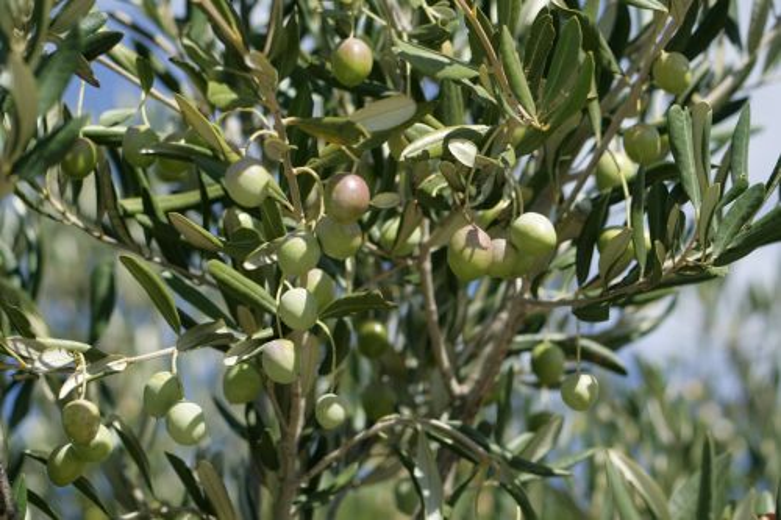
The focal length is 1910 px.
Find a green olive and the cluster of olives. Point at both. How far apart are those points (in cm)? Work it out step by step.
Green olive: pixel (533, 241), depth ≈ 73.7 cm
Cluster of olives: pixel (503, 249), depth ≈ 75.3 cm
Difference across the image ≈ 1.1 cm
Depth difference = 75.3 - 73.7 = 1.6 cm
Distance = √(difference across the image² + depth difference²) = √(1.1² + 1.6²) = 1.9 cm
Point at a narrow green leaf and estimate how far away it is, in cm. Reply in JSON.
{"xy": [684, 152], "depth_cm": 75.0}
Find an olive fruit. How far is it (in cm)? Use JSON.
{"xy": [469, 253], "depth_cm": 74.0}
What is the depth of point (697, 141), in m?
0.751
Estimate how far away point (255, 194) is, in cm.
71.5
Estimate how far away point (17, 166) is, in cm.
63.0
